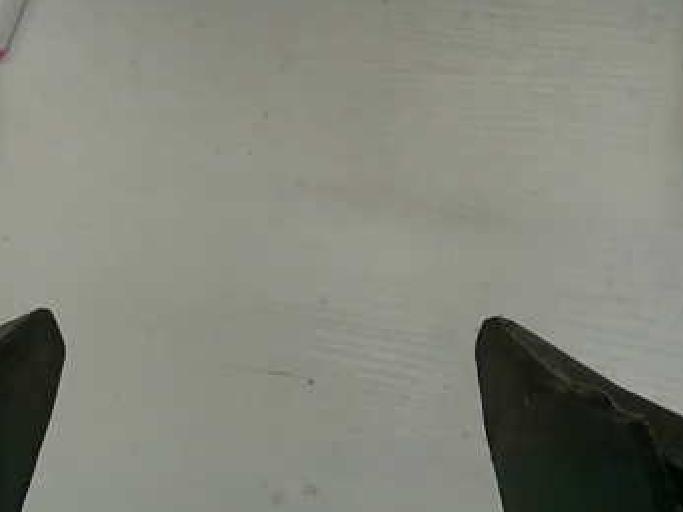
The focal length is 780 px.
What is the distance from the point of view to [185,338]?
33.9 centimetres

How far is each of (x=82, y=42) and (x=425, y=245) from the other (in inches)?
6.73

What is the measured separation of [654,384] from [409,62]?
0.16 m

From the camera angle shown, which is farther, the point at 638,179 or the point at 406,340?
the point at 406,340

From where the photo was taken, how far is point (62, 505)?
0.36m

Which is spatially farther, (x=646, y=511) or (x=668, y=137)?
(x=668, y=137)

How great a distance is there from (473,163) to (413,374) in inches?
3.49

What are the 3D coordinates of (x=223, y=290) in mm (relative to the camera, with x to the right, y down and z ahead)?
(-51, 15, 333)

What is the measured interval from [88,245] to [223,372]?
3.26 inches

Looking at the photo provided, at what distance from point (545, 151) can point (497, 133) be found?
0.063 feet

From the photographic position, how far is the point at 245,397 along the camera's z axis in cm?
33.7

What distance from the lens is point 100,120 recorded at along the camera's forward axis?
333 mm

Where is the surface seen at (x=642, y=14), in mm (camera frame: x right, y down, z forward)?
(111, -89, 290)

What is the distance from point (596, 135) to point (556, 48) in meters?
0.04

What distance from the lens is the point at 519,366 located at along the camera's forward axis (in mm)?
127

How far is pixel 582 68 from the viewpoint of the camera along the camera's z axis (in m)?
0.30

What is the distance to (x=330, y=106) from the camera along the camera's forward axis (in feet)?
1.03

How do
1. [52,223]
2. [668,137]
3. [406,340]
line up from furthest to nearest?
[52,223]
[406,340]
[668,137]

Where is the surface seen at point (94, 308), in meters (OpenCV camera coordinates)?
(-0.111, 0.024, 0.345)

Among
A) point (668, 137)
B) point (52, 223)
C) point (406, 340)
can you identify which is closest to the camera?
point (668, 137)

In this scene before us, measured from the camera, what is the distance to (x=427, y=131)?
309mm

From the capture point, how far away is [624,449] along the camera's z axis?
0.289 feet

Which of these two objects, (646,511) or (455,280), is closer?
(646,511)
